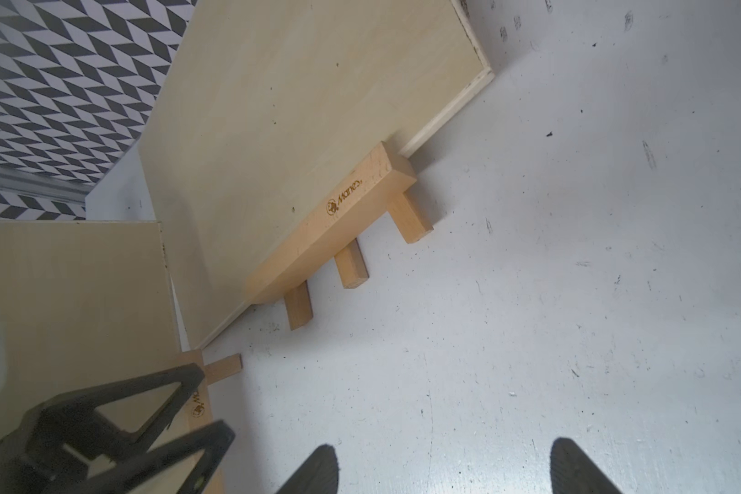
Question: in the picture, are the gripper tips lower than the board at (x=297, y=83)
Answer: yes

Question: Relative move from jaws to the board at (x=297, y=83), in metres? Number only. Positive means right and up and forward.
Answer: [-0.108, 0.114, 0.245]

